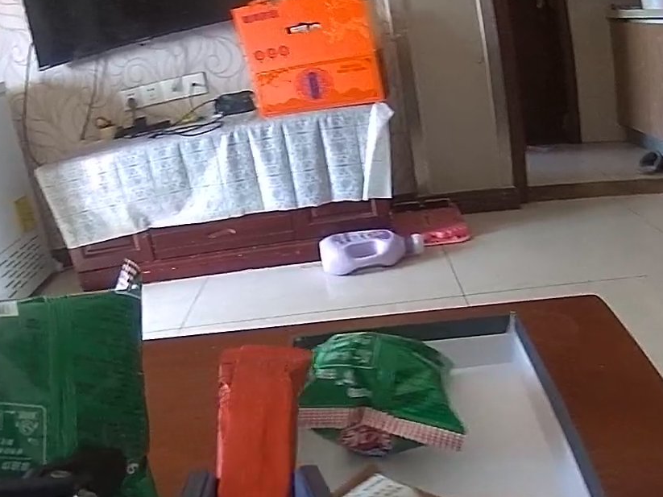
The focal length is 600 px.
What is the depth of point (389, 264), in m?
1.848
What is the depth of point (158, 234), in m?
2.064
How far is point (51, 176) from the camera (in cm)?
198.9
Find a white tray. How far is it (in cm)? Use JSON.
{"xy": [547, 422], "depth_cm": 34.1}
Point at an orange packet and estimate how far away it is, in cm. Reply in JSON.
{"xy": [253, 470], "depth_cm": 12.8}
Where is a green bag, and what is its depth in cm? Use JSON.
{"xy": [382, 398], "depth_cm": 33.4}
